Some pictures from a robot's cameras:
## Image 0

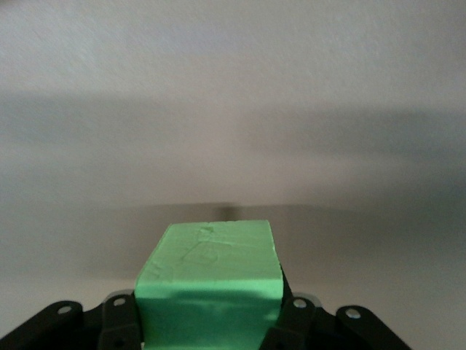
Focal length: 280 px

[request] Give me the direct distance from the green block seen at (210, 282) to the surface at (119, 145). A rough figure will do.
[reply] 13 centimeters
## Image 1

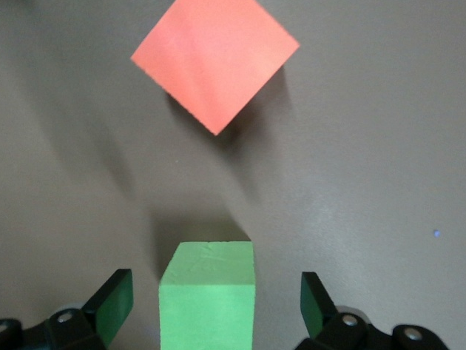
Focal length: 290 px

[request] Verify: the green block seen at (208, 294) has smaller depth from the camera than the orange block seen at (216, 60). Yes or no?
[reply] no
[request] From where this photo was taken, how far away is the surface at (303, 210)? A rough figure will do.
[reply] 22 centimeters
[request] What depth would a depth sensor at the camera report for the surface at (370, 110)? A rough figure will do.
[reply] 20 centimeters
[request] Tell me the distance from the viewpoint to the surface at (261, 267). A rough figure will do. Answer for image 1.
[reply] 23 centimeters
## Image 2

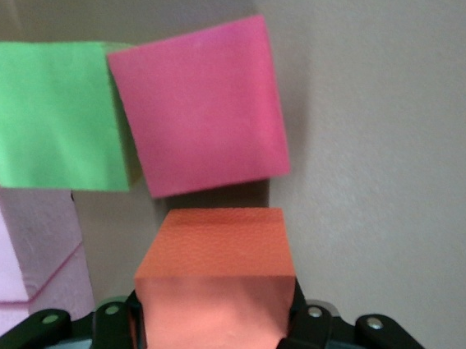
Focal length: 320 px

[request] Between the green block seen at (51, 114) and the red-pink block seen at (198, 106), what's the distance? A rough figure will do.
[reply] 6 centimeters
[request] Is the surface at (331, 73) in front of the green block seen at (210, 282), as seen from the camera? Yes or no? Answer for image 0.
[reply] no
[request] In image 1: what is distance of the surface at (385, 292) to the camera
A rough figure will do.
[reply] 23 centimeters
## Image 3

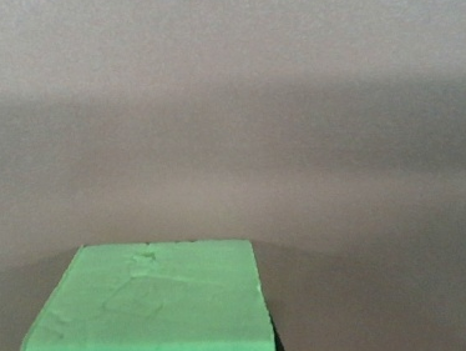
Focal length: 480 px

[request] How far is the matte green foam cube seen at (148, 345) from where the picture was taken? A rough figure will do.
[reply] 11 centimeters
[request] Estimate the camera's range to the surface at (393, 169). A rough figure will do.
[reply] 16 centimeters
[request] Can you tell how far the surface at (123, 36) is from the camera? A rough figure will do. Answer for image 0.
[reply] 17 centimeters
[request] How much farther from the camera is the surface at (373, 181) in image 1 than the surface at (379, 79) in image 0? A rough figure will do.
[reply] 3 centimeters
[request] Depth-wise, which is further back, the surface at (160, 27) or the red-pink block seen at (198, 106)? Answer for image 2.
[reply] the surface at (160, 27)
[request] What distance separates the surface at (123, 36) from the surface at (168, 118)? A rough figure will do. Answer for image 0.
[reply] 6 centimeters
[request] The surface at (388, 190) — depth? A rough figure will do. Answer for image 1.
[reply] 22 centimeters
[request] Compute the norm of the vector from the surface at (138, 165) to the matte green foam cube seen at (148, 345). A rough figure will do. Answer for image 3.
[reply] 6 centimeters
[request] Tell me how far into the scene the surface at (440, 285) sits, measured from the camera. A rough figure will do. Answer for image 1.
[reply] 23 centimeters
